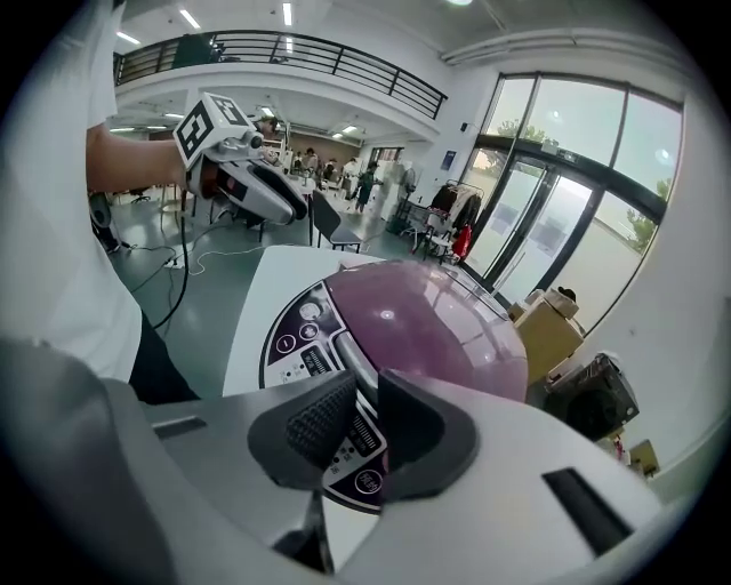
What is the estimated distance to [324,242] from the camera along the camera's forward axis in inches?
102.05

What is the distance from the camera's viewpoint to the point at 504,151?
7.062 feet

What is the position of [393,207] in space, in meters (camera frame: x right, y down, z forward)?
(0.708, -2.109, 4.277)

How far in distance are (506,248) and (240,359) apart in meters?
3.478

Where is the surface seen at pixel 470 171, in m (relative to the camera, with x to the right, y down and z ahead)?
(2.172, -2.431, 2.914)

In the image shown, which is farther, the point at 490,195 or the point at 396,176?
the point at 396,176

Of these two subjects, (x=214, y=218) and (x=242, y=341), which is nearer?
(x=214, y=218)

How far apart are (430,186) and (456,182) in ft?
2.233

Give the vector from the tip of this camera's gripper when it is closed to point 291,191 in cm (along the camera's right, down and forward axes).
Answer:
(-9.5, -18.4, 10.1)

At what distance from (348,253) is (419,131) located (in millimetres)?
4539

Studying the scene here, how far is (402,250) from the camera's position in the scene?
3190mm

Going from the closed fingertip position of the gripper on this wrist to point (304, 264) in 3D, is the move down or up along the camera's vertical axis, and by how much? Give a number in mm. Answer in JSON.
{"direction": "up", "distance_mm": 132}

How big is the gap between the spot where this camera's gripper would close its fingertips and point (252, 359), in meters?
0.274

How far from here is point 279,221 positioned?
0.176m

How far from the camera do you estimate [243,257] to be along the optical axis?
1.734 metres

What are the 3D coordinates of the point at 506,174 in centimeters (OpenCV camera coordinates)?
(245.9, -199.3, 221.1)

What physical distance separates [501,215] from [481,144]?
5.389ft

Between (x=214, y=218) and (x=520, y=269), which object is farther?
(x=520, y=269)

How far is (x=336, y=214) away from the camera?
4.434 ft

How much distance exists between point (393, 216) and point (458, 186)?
1.710 metres

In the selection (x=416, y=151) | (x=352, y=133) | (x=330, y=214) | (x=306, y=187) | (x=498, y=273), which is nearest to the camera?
(x=330, y=214)

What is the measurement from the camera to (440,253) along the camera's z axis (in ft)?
10.366

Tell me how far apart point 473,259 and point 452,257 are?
413 mm

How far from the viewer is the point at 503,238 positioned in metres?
2.475

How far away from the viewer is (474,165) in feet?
9.150

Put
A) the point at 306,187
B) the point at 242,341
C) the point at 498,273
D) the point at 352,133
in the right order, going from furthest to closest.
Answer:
the point at 352,133
the point at 498,273
the point at 306,187
the point at 242,341

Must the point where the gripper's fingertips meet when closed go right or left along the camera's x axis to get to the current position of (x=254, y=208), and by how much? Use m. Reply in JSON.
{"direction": "left", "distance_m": 0.121}
